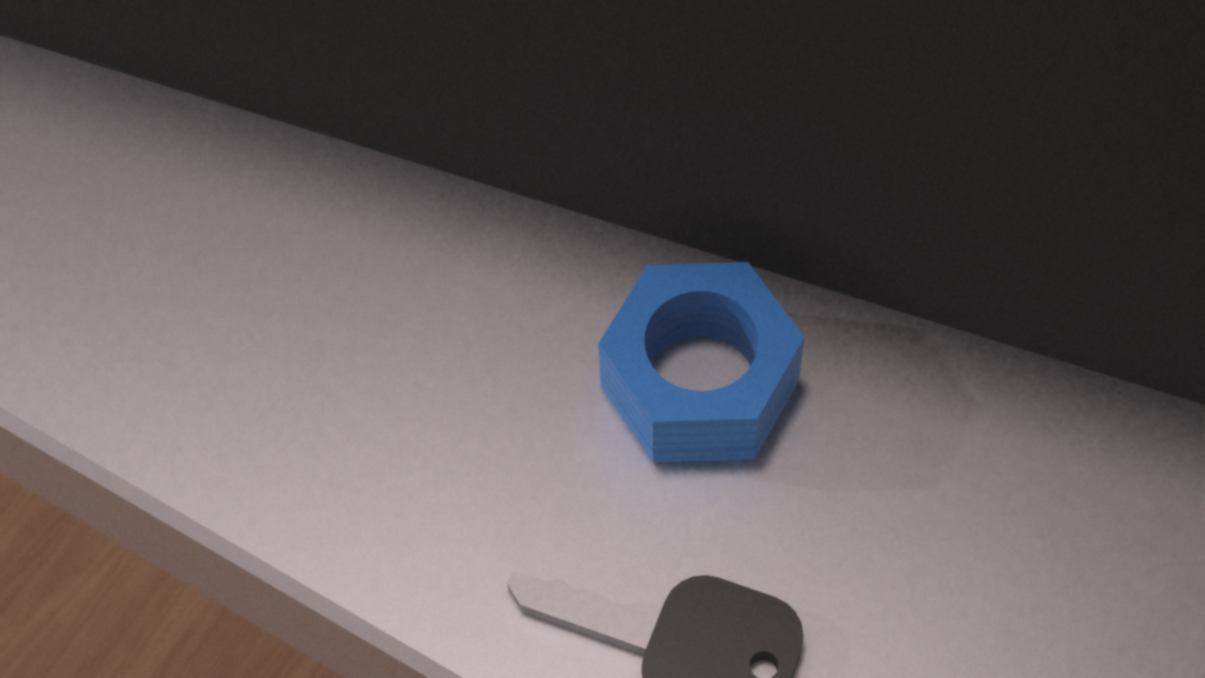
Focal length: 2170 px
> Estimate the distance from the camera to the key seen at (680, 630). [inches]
11.8
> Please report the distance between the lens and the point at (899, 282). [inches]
12.7
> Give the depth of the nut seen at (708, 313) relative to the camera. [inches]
12.6
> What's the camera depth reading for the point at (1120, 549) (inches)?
12.2
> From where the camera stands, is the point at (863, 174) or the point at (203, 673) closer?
point at (863, 174)
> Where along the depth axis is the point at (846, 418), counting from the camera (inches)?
12.6
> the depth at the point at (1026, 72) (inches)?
10.6
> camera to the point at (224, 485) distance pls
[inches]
12.5
